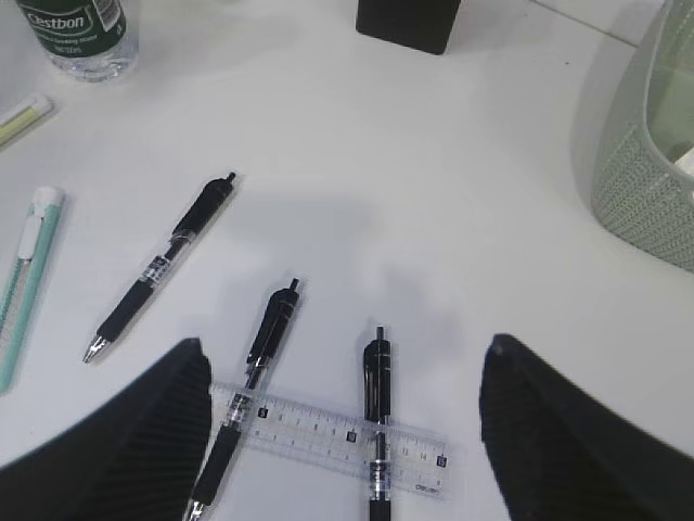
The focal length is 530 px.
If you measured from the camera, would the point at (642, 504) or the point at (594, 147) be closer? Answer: The point at (642, 504).
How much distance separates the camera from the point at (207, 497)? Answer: 27.5 cm.
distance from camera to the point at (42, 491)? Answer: 6.5 cm.
